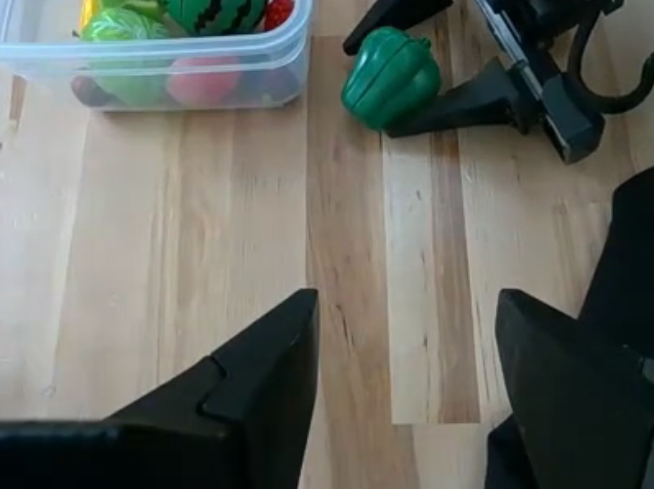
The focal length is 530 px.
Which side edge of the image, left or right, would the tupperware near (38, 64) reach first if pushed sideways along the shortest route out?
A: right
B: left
B
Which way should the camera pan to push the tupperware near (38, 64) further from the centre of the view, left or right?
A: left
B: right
B
